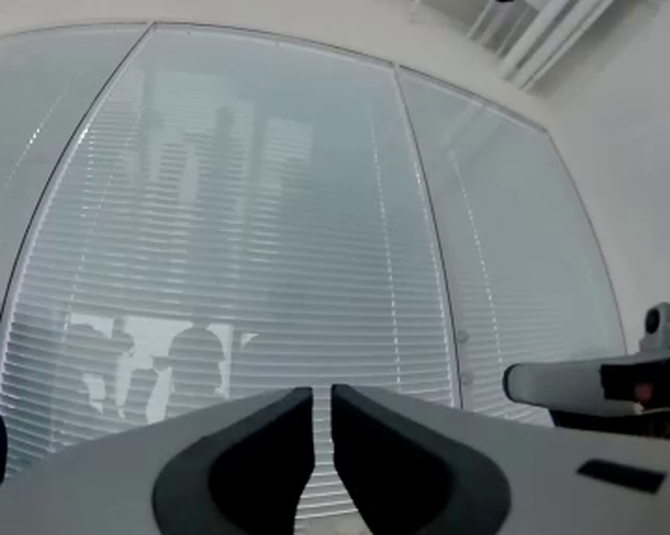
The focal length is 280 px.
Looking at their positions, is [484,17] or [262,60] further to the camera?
[484,17]

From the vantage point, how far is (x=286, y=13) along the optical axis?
105.3cm

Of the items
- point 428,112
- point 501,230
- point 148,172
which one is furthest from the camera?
point 428,112

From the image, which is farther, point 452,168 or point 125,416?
point 452,168

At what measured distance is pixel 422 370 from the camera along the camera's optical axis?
0.653 m

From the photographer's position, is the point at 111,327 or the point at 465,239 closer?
the point at 111,327

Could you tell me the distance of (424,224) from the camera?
817 millimetres

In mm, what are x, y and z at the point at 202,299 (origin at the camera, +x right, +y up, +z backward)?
(-278, -68, -555)

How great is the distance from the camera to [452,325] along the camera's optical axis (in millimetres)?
721

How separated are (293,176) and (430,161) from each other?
0.506 m

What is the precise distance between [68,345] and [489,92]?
2049 millimetres

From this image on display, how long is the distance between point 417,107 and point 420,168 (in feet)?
1.180

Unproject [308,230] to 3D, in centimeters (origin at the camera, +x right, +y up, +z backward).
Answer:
(-6.5, 9.3, -68.9)

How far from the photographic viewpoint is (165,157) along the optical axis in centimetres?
63.0

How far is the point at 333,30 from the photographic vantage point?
109.6cm

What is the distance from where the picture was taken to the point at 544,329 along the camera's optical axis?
0.830 m

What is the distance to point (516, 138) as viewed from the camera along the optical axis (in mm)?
1222

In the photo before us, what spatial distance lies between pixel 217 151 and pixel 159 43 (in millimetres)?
625

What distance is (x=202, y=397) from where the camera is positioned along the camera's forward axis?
49.0 cm

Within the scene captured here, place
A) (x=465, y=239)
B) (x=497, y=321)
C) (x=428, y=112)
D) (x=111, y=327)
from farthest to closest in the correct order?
(x=428, y=112), (x=465, y=239), (x=497, y=321), (x=111, y=327)

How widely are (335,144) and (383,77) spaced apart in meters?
0.536

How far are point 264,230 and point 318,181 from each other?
217 millimetres

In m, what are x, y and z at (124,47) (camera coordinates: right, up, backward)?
(-0.763, 0.805, -0.702)
